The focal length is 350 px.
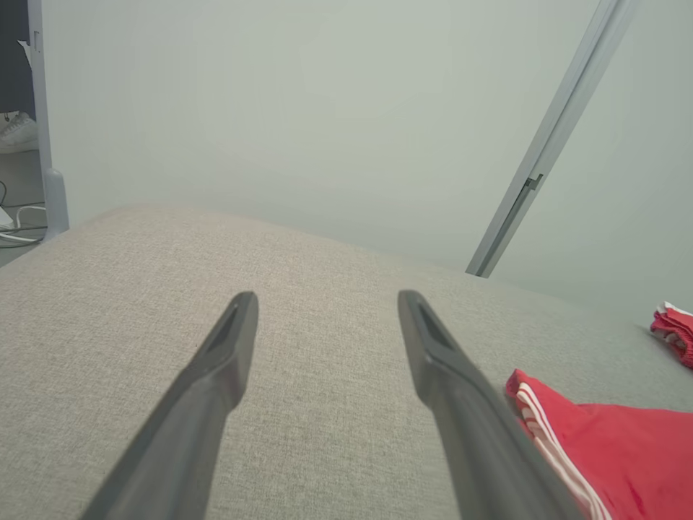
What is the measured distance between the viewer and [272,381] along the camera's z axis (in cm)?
24.5

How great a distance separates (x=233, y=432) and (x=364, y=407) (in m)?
0.090

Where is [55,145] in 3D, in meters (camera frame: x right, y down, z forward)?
(-0.640, -0.253, 0.749)

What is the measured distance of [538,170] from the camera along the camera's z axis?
75.8 cm

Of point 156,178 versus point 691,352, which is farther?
point 156,178

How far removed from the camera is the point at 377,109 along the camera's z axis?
0.704m

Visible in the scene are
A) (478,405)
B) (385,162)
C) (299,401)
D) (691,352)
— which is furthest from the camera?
(385,162)

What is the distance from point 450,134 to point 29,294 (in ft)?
2.311

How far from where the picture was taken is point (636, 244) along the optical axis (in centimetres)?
82.7

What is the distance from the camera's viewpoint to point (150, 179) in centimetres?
77.5

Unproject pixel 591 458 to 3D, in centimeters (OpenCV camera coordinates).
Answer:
(17.2, 13.9, 24.1)

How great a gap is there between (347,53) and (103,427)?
68.2 cm

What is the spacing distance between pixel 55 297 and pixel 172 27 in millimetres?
595

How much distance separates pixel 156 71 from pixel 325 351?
68.7 cm

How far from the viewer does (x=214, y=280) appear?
13.23 inches

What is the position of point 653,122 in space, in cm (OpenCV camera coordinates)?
(61.0, -27.4, 70.9)

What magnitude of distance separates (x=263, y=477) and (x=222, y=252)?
0.837ft

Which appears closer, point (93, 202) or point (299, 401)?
point (299, 401)

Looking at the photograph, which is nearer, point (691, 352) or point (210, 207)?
point (691, 352)

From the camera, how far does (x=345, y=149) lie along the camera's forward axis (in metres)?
0.739

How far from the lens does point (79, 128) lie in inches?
28.75

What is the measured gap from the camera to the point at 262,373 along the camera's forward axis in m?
0.248

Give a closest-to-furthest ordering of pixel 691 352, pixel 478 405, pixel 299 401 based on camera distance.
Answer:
pixel 478 405, pixel 299 401, pixel 691 352
